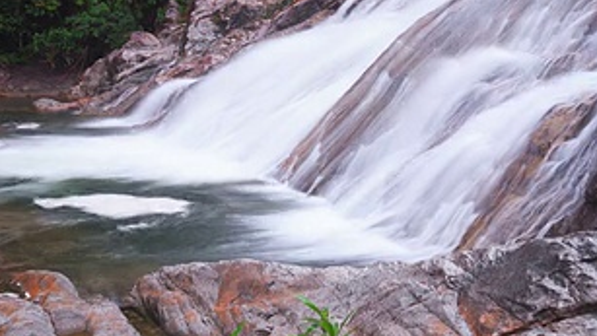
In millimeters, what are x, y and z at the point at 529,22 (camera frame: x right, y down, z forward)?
(2566, -1621, 9281)

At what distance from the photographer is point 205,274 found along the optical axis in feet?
16.8

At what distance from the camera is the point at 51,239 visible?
676 centimetres

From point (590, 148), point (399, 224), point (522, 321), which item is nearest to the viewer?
point (522, 321)

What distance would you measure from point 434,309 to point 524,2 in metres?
6.42

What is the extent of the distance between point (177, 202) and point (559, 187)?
151 inches

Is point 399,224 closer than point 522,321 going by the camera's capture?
No

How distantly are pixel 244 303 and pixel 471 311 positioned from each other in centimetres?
141

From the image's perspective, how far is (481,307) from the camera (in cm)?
393

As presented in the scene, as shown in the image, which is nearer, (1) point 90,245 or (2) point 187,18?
(1) point 90,245

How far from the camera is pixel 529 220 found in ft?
19.1

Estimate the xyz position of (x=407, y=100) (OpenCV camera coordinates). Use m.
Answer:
(1.15, -0.72, 8.84)

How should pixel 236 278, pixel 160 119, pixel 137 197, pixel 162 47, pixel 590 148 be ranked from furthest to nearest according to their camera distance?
1. pixel 162 47
2. pixel 160 119
3. pixel 137 197
4. pixel 590 148
5. pixel 236 278

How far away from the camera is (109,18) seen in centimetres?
1713

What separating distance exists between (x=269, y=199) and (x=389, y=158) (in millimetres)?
1290

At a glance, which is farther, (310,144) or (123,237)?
(310,144)

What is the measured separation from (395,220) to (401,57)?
3.08 m

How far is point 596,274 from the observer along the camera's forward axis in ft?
12.2

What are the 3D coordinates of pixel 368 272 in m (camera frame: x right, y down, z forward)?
(0.39, 0.59, 4.72)

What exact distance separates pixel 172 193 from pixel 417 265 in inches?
181

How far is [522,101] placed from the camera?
25.1 feet

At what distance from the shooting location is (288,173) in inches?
363

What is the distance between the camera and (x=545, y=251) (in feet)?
12.9
